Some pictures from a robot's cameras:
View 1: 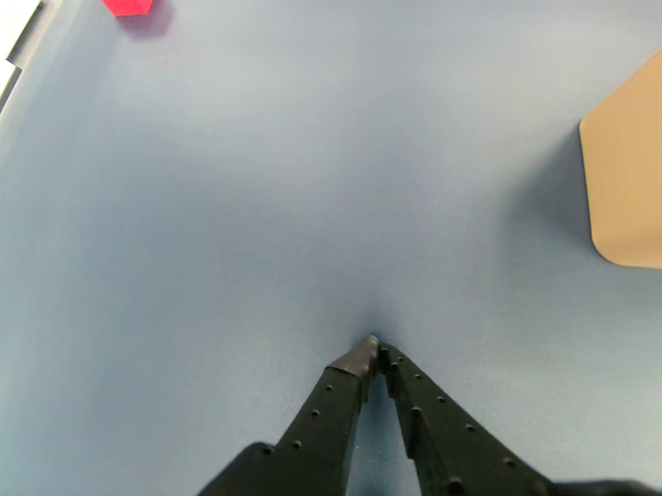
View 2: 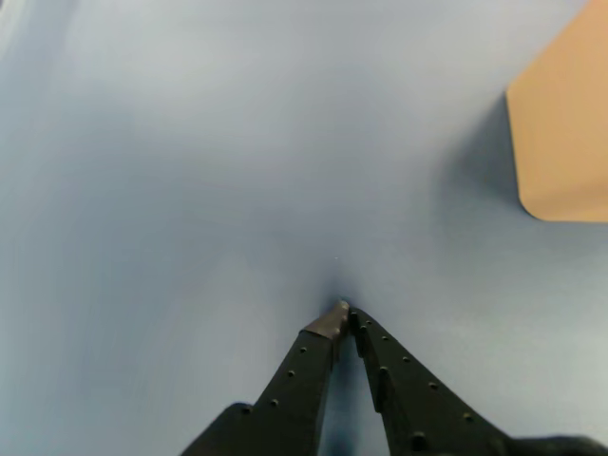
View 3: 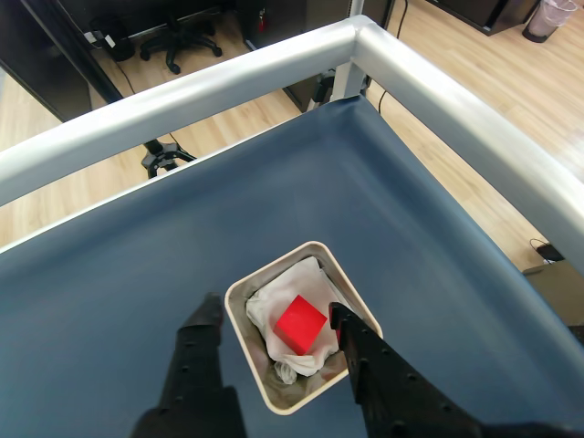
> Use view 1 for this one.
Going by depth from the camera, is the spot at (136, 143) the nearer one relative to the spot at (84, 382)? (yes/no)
no
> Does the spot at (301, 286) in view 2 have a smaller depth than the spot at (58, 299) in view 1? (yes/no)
yes
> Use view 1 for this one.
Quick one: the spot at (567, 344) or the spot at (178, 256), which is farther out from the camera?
the spot at (178, 256)
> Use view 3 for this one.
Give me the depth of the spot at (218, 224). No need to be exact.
~9 inches
